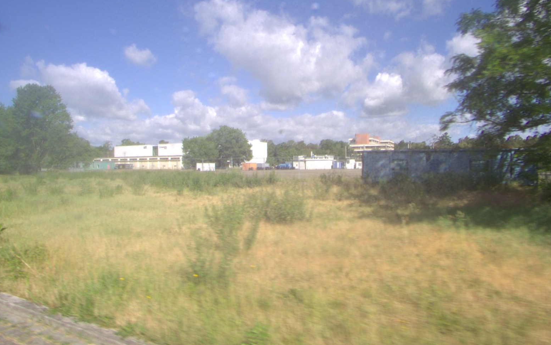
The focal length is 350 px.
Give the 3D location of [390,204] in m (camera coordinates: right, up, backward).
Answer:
(3.44, -0.93, -10.77)

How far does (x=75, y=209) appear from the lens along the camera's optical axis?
1114cm

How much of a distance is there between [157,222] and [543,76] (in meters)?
8.82

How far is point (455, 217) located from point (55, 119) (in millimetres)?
46694

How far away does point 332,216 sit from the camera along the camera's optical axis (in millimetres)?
9335

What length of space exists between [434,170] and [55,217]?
14335 millimetres

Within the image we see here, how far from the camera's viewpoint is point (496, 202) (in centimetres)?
974

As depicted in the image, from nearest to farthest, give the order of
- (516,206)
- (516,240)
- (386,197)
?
1. (516,240)
2. (516,206)
3. (386,197)

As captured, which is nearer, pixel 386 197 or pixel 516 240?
pixel 516 240

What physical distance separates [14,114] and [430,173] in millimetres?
45648

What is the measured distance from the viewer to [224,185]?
18188 mm

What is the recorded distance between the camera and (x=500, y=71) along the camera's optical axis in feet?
23.5

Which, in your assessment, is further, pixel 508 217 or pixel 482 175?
pixel 482 175

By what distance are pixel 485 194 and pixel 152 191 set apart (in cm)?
1464

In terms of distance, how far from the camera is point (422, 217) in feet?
27.5

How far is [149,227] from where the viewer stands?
8.16 metres

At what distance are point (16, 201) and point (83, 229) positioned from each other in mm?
8354

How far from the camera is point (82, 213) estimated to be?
32.6ft

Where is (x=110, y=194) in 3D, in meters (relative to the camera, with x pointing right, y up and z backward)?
(-7.68, -0.96, -15.79)

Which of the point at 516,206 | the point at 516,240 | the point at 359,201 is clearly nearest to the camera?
the point at 516,240

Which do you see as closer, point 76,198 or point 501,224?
point 501,224

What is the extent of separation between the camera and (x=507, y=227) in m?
6.97

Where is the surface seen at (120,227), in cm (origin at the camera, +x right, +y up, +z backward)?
(-341, -117, -749)
